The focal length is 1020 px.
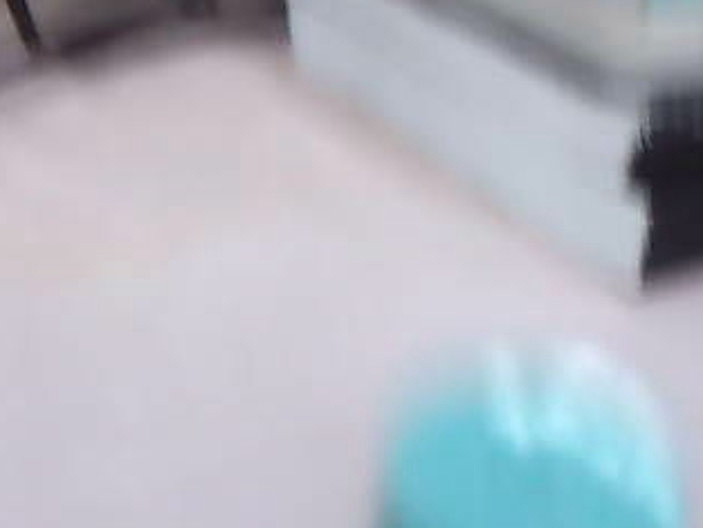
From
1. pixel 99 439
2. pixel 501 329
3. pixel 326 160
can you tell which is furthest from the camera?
pixel 326 160

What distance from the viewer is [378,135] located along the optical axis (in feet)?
1.27

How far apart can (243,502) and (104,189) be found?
0.481 feet

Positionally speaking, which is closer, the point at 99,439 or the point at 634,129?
the point at 99,439

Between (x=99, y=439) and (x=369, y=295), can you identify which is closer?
(x=99, y=439)

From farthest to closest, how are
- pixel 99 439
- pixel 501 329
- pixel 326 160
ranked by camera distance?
pixel 326 160 > pixel 501 329 > pixel 99 439

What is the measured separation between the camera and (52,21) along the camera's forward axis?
44.0 centimetres

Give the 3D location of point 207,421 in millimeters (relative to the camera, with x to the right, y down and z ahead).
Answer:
(-32, 35, 229)

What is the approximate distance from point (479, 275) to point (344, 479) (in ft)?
0.34

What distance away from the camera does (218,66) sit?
1.419ft

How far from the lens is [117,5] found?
0.45 meters

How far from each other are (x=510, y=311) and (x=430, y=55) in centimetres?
10.6

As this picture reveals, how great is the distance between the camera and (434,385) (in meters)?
0.25

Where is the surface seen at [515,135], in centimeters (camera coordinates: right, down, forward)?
(5.2, -4.0, 32.2)

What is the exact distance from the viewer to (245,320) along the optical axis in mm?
266

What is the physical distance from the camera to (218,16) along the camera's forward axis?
1.561ft

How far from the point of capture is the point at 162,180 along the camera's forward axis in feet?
1.09

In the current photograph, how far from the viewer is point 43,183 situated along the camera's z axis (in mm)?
321

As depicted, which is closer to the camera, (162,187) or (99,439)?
(99,439)

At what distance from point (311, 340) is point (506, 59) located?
118 mm

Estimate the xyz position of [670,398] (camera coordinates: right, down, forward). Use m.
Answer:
(0.082, 0.034, 0.256)

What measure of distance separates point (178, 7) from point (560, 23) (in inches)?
8.04

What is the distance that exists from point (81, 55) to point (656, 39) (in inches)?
8.86
